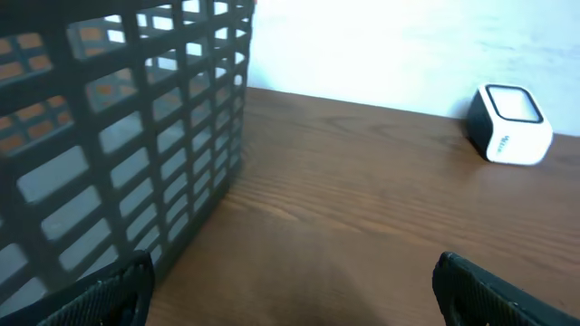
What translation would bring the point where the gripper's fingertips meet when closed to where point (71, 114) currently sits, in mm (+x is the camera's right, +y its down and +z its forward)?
(-86, -53, 19)

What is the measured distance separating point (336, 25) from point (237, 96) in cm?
33.0

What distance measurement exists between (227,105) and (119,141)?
114 millimetres

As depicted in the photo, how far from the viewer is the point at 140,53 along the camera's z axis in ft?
0.46

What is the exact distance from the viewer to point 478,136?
475mm

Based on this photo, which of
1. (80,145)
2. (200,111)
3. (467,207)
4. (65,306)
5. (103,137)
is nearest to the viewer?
(65,306)

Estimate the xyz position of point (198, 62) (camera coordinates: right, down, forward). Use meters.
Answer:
(-0.061, -0.065, 0.189)

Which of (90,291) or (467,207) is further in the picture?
(467,207)

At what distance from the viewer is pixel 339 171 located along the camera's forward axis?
40.5 cm

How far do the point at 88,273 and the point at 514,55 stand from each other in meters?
0.65

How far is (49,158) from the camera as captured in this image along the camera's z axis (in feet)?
0.37

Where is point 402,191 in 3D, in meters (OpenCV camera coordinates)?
(0.144, 0.036, 0.383)

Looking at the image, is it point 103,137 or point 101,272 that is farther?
point 103,137

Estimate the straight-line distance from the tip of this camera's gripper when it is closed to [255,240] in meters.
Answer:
0.21

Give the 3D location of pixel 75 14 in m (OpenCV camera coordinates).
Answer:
(-0.078, -0.054, 0.105)

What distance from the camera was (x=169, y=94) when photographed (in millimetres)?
172

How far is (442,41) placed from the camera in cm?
50.4

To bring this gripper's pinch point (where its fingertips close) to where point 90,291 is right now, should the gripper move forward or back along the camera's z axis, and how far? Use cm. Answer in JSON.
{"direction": "back", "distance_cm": 2.6}

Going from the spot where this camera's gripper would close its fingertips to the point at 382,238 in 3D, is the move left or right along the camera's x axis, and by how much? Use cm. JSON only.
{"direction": "right", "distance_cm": 9.9}

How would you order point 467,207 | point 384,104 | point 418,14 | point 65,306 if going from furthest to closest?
point 384,104 → point 418,14 → point 467,207 → point 65,306

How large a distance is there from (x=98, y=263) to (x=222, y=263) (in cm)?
13.4

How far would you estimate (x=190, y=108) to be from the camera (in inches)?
7.77

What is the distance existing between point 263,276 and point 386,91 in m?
0.44

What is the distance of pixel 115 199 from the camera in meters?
0.15

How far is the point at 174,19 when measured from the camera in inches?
6.10

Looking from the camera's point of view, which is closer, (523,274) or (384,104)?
(523,274)

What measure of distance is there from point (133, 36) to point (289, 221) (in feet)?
0.79
